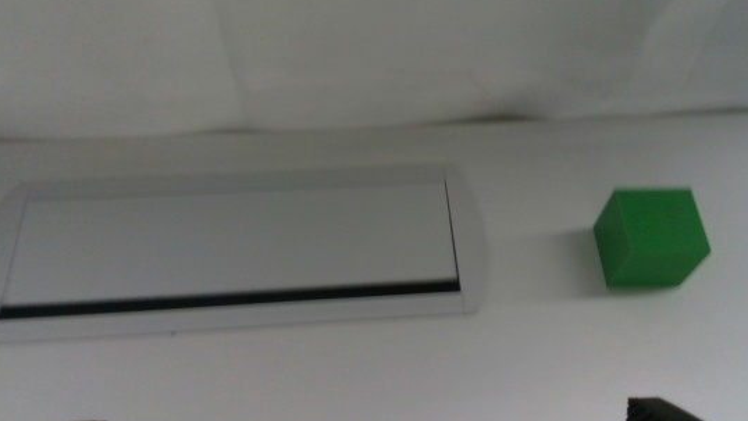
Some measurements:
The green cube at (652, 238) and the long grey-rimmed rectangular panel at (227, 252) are 28.4 centimetres apart.
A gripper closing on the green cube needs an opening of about 7.1 centimetres.
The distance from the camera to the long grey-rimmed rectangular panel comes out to 44.5 centimetres.
